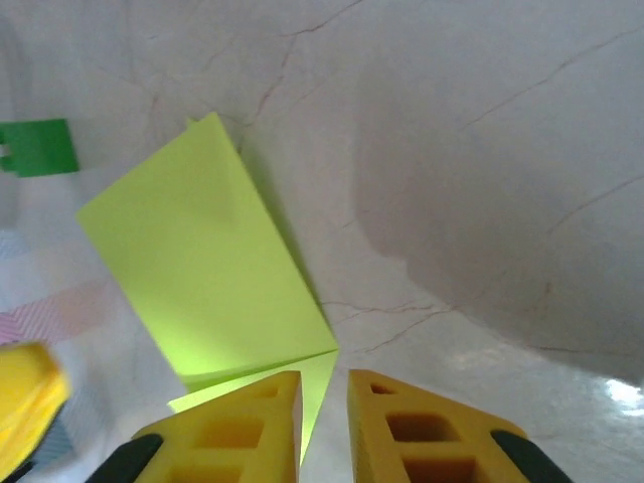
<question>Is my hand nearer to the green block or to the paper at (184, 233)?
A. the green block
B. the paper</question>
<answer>B</answer>
